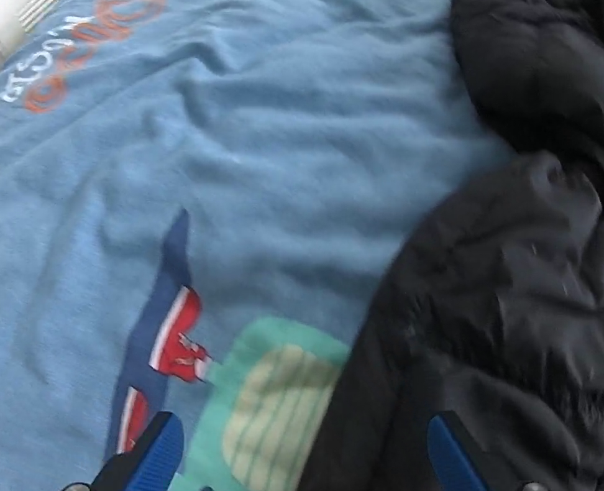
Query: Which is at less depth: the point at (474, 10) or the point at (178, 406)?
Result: The point at (178, 406)
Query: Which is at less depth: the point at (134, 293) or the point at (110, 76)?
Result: The point at (134, 293)
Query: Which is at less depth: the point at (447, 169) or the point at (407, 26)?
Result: The point at (447, 169)
